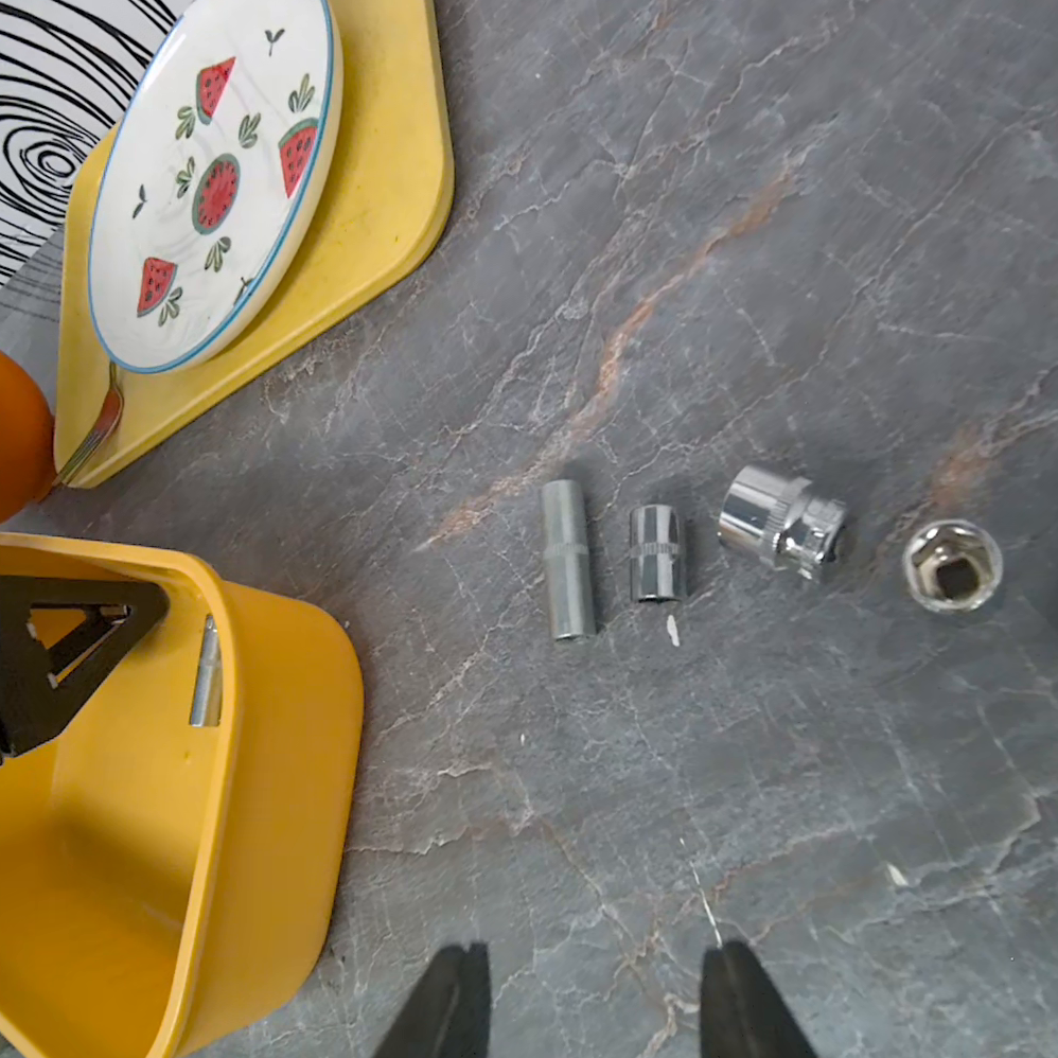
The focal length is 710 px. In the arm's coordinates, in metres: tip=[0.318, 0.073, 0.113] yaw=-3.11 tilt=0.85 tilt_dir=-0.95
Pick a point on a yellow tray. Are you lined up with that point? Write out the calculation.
Yellow tray: at (382, 211)
Spot straight below the gripper: (812, 867)
Gap right in the image ≈ -0.169 m
Gap up in the image ≈ 0.237 m
Image right, in the arm's axes = (cos(yaw), sin(yaw)) = (cos(-3.11), sin(-3.11)) = (-1.000, -0.032)
Image up, in the arm's axes = (-sin(yaw), cos(yaw)) = (0.032, -1.000)
Move = gap right * image right + gap up * image up = -0.169 * (-1.000, -0.032) + 0.237 * (0.032, -1.000) = (0.177, -0.232) m
New position = tip + move = (0.318, 0.073) + (0.177, -0.232) = (0.495, -0.159) m
Distance to move = sqrt(0.177^2 + (-0.232)^2) = 0.292 m
Lined up (within 0.02 m)? 0.292 >= 0.02, so no
